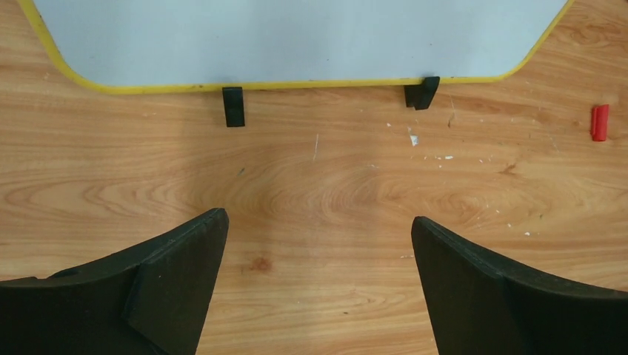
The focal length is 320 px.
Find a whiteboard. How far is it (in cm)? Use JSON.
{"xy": [132, 44], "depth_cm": 17.9}
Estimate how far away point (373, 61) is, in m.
0.232
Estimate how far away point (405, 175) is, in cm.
29.0
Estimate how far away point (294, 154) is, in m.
0.260
